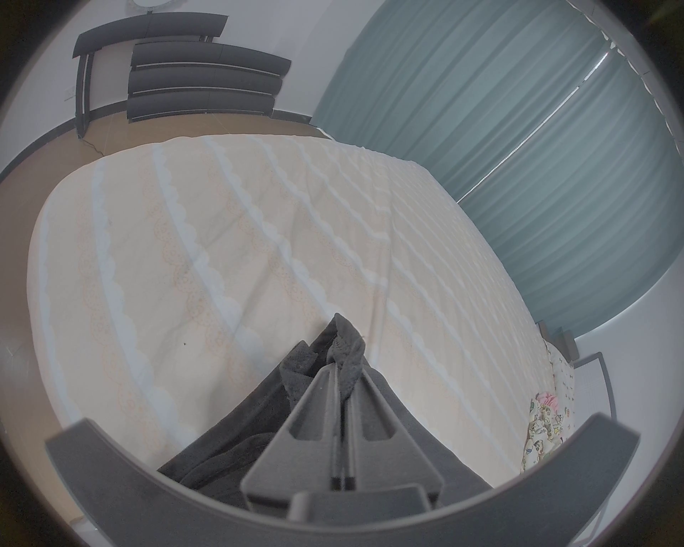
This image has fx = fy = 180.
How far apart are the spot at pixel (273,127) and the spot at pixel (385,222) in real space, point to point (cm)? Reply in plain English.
The vector from the spot at pixel (273,127) to the spot at pixel (385,222) has a length of 167.0 cm.
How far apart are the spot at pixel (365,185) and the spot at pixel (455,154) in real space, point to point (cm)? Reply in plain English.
The vector from the spot at pixel (365,185) to the spot at pixel (455,154) has a length of 127.6 cm.
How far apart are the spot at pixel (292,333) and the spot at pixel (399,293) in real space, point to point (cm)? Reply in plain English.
The vector from the spot at pixel (292,333) to the spot at pixel (399,293) has a length of 15.4 cm.
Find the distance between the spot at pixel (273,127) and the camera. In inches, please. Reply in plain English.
The distance from the camera to the spot at pixel (273,127) is 50.8 in.
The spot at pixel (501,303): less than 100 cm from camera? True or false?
true
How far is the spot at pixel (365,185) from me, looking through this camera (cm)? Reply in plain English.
From the viewpoint of this photo, the spot at pixel (365,185) is 37.3 cm away.
